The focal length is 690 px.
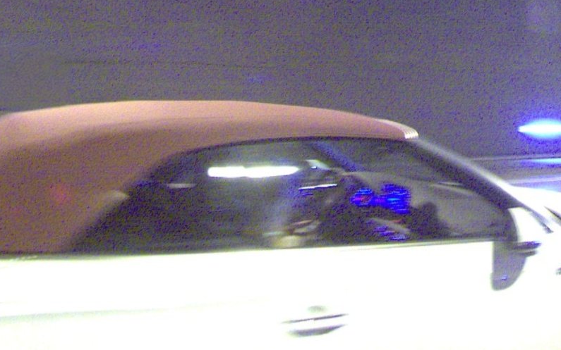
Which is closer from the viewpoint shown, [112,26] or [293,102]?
[112,26]

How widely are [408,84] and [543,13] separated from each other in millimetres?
3584

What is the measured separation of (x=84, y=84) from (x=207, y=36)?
1.89 metres

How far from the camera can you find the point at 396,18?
11.9 m

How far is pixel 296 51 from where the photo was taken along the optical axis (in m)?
11.2

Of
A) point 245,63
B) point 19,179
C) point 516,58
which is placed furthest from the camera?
point 516,58

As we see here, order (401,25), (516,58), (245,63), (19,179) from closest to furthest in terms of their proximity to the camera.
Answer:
(19,179), (245,63), (401,25), (516,58)

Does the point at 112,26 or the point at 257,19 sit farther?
the point at 257,19

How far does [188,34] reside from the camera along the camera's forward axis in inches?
412

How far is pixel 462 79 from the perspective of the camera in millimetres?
12605

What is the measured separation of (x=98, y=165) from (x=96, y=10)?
27.7 ft

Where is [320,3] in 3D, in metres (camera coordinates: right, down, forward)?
(0.66, -2.72, 11.29)

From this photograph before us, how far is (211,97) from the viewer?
10693 mm

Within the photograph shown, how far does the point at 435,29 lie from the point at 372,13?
53.9 inches

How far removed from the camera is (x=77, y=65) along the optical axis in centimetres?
983

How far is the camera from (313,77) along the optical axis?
37.1 ft

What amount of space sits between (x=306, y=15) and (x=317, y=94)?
127 centimetres

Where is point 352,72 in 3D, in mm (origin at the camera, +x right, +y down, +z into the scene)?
(1229, -1673, 11663)

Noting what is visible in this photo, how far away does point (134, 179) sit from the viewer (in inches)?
88.1

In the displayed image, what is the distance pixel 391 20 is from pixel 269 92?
8.63 ft

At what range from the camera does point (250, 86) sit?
10902mm

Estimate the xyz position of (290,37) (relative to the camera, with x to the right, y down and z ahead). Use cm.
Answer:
(17, -214, 1114)

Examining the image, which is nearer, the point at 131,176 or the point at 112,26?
the point at 131,176
